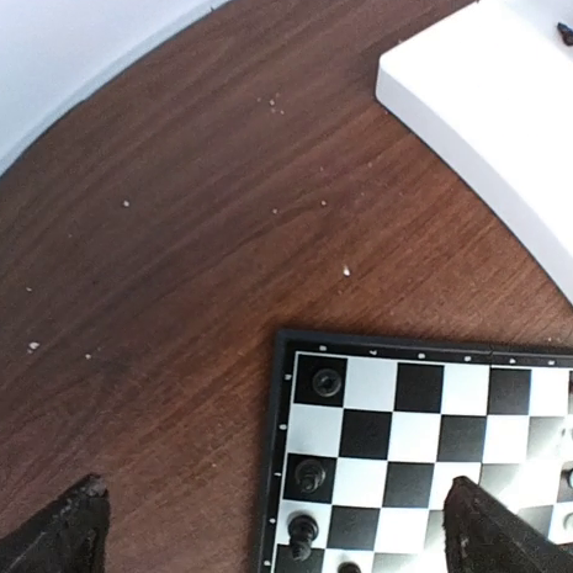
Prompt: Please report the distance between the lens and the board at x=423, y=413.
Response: 24.2 centimetres from the camera.

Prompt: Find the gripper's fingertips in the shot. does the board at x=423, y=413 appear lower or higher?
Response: The board at x=423, y=413 is higher in the shot.

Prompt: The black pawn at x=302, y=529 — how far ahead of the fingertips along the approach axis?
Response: Estimated 8.5 centimetres.

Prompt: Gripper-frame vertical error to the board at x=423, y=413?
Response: The up/down move of the end effector in its own frame that lines it up with the board at x=423, y=413 is 8.4 centimetres down.

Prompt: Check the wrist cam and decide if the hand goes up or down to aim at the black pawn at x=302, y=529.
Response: Head down to aim at the black pawn at x=302, y=529.

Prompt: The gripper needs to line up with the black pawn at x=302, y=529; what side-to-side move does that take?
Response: Close to 1.6 centimetres right.

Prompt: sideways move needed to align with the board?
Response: Maybe 9.2 centimetres right.

